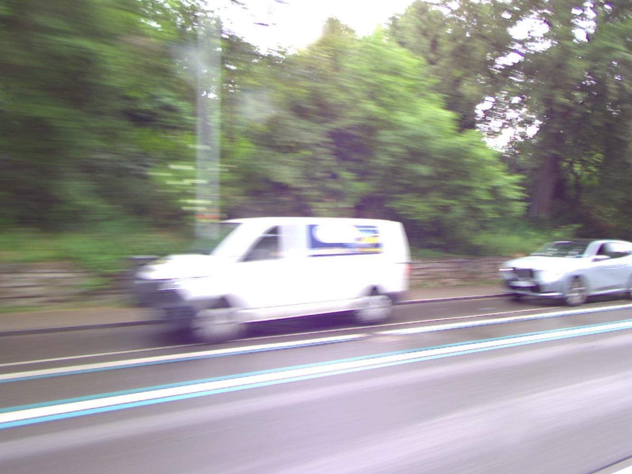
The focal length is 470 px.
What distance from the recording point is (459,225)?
17623 millimetres

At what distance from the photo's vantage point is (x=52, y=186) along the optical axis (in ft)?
41.5

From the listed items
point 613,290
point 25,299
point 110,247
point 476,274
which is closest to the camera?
point 25,299

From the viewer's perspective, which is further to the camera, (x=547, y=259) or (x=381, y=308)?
(x=547, y=259)

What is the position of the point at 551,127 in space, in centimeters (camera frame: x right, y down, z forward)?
(991, -444, 1904)

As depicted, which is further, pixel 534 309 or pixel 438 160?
pixel 438 160

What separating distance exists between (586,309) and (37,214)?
1281 cm

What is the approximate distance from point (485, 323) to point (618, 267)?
21.8ft

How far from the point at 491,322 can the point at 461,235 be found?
28.0 ft

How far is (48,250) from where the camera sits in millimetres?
10158

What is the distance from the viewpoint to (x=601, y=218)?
26496 mm

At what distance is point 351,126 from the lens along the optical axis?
47.7 ft

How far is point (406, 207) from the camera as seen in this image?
13.8 meters

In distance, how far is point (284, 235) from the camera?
315 inches

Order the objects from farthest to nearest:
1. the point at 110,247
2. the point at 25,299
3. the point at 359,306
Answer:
the point at 110,247 > the point at 25,299 > the point at 359,306

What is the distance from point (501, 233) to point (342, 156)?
7.80m

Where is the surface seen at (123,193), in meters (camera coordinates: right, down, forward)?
(-5.39, -1.17, 13.34)

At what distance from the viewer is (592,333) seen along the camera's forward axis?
7289 mm

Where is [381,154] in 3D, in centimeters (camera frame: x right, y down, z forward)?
(192, -231, 1353)

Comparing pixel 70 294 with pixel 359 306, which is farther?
pixel 70 294

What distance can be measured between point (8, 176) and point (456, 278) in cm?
1362

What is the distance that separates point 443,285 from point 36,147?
11118 millimetres

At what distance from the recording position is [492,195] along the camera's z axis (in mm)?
15733
